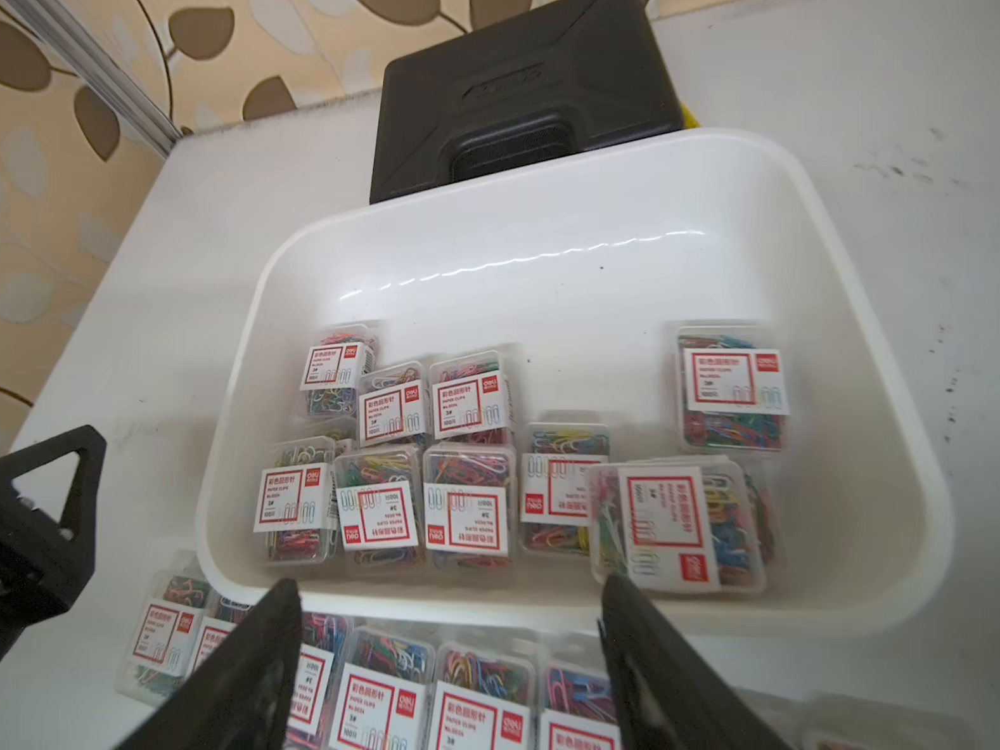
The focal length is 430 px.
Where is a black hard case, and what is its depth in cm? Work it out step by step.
Position in the image: (520, 87)
Opposite edges: (378, 121), (660, 53)
Apparent size = sqrt((660 - 378)^2 + (121 - 53)^2) = 290 px
Actual size: about 23.0 cm
Distance = focal length * actual size / apparent size = 430 * 23.0 / 290 = 34.1 cm
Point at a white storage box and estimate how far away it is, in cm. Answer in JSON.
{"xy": [551, 272], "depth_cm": 32.5}
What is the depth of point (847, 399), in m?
0.190
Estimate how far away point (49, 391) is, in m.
0.490
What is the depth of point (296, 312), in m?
0.363
